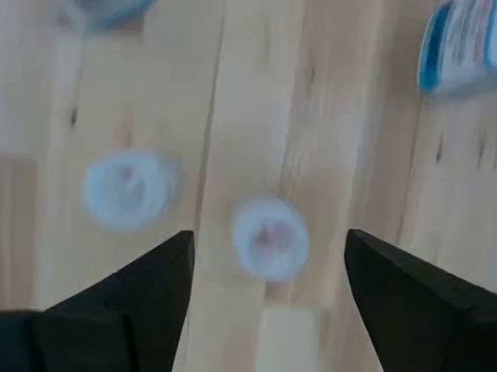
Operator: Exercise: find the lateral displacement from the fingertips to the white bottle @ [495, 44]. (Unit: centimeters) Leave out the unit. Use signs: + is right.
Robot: +9.6
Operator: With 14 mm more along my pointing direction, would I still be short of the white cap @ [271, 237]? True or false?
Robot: True.
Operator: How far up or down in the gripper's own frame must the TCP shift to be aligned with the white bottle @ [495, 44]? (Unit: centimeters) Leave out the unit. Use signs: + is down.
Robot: -6.3
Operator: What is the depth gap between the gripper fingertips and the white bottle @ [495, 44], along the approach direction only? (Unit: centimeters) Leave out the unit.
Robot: 5.5
